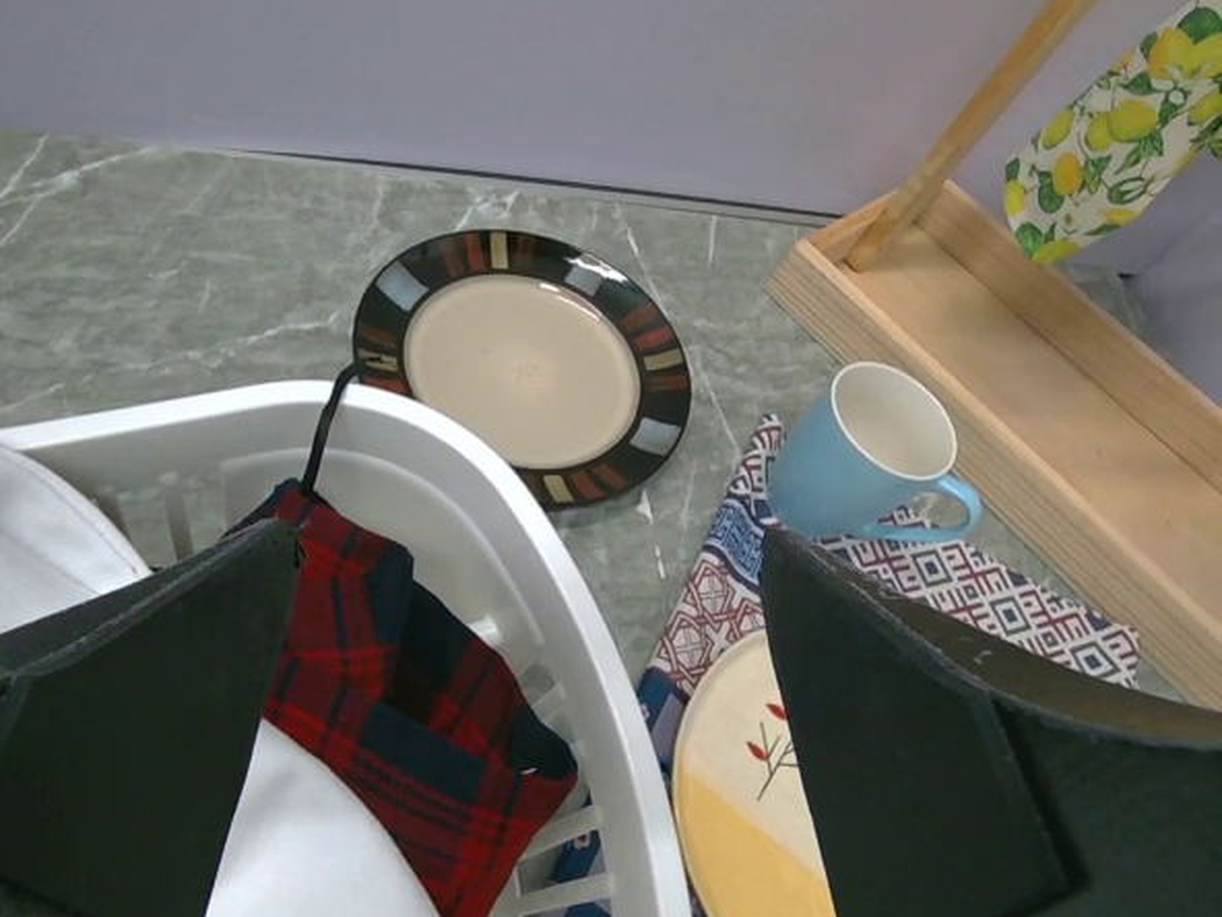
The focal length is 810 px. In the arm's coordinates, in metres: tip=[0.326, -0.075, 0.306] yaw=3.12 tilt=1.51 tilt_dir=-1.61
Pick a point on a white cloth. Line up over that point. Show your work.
White cloth: at (5, 546)
Where the gripper would land: (423, 743)
Error right in the image ~ -0.129 m
Error up in the image ~ 0.037 m
Image right, in the arm's axes = (cos(yaw), sin(yaw)) = (cos(3.12), sin(3.12)) = (-1.000, 0.022)
Image up, in the arm's axes = (-sin(yaw), cos(yaw)) = (-0.022, -1.000)
Move = error right * image right + error up * image up = -0.129 * (-1.000, 0.022) + 0.037 * (-0.022, -1.000) = (0.128, -0.040) m
Target = tip + move = (0.326, -0.075) + (0.128, -0.040) = (0.454, -0.115) m
Length of the move = sqrt(0.128**2 + (-0.040)**2) = 0.134 m
Lined up already (within 0.02 m)? 0.134 >= 0.02, so no
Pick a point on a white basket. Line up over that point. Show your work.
White basket: at (407, 473)
Where the gripper would land: (423, 743)
Error right in the image ~ -0.016 m
Error up in the image ~ 0.111 m
Image right, in the arm's axes = (cos(yaw), sin(yaw)) = (cos(3.12), sin(3.12)) = (-1.000, 0.022)
Image up, in the arm's axes = (-sin(yaw), cos(yaw)) = (-0.022, -1.000)
Move = error right * image right + error up * image up = -0.016 * (-1.000, 0.022) + 0.111 * (-0.022, -1.000) = (0.014, -0.111) m
Target = tip + move = (0.326, -0.075) + (0.014, -0.111) = (0.340, -0.186) m
Length of the move = sqrt(0.014**2 + (-0.111)**2) = 0.112 m
Lined up already (within 0.02 m)? 0.112 >= 0.02, so no
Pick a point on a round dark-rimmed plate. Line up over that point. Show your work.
Round dark-rimmed plate: at (508, 329)
Where the gripper would land: (423, 743)
Error right in the image ~ 0.043 m
Error up in the image ~ 0.319 m
Image right, in the arm's axes = (cos(yaw), sin(yaw)) = (cos(3.12), sin(3.12)) = (-1.000, 0.022)
Image up, in the arm's axes = (-sin(yaw), cos(yaw)) = (-0.022, -1.000)
Move = error right * image right + error up * image up = 0.043 * (-1.000, 0.022) + 0.319 * (-0.022, -1.000) = (-0.050, -0.318) m
Target = tip + move = (0.326, -0.075) + (-0.050, -0.318) = (0.276, -0.393) m
Length of the move = sqrt((-0.050)**2 + (-0.318)**2) = 0.322 m
Lined up already (within 0.02 m)? 0.322 >= 0.02, so no
